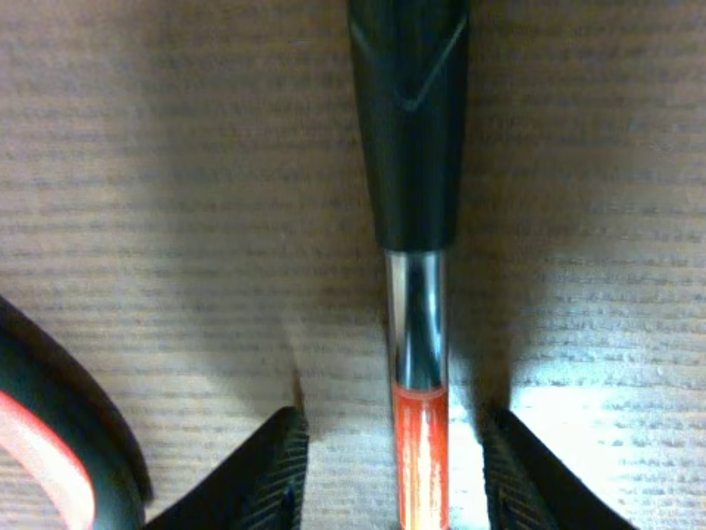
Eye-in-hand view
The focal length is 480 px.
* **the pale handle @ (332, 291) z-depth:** no pale handle in view
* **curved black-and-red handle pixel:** (12, 412)
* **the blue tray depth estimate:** blue tray not visible
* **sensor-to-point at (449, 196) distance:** 6 cm
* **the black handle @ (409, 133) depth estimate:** 6 cm
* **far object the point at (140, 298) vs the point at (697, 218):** the point at (140, 298)
